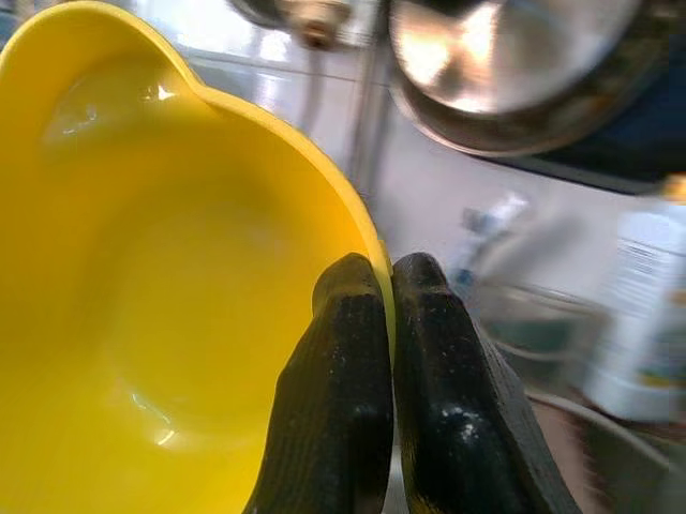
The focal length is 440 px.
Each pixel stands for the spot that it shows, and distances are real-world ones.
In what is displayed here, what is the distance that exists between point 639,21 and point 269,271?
1.286ft

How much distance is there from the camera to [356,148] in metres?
0.503

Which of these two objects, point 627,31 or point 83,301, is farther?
point 627,31

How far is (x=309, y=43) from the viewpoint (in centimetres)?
34.1

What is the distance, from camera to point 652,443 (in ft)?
1.275

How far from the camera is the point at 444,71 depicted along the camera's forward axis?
430 mm

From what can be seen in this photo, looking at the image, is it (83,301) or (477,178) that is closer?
(83,301)

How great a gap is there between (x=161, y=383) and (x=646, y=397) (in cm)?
42.6

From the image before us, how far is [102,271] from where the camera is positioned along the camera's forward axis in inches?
5.95

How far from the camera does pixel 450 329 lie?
66 mm

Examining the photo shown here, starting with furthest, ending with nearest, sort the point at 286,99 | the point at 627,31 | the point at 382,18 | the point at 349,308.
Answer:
the point at 286,99 → the point at 382,18 → the point at 627,31 → the point at 349,308

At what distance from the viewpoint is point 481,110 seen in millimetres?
417

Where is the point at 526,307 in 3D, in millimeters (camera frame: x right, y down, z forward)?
(171, 52, 401)

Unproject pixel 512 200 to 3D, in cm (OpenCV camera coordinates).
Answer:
(16.4, -4.9, 41.7)

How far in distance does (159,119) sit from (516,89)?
0.365 metres

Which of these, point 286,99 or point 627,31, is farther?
point 286,99

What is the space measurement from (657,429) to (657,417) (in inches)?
0.49

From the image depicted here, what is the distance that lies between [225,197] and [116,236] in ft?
0.152

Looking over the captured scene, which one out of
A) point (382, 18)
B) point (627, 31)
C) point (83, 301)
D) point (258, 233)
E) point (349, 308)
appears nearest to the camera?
point (349, 308)

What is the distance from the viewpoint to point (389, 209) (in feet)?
1.736

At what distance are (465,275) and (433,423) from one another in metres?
0.411

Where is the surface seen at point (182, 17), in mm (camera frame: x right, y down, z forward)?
(-215, -314, 577)

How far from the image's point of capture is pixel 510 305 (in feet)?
1.329
